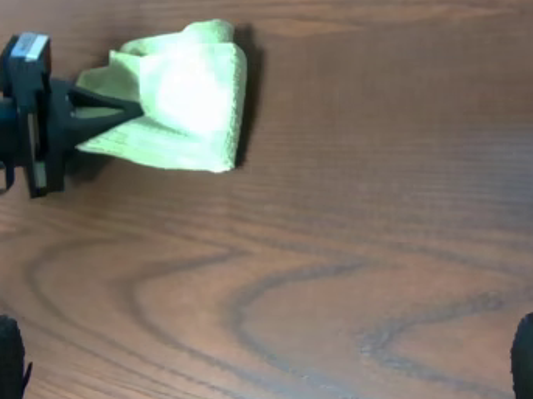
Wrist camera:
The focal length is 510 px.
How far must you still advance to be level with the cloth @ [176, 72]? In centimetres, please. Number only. 32.5
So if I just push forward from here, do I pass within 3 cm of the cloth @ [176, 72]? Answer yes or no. no
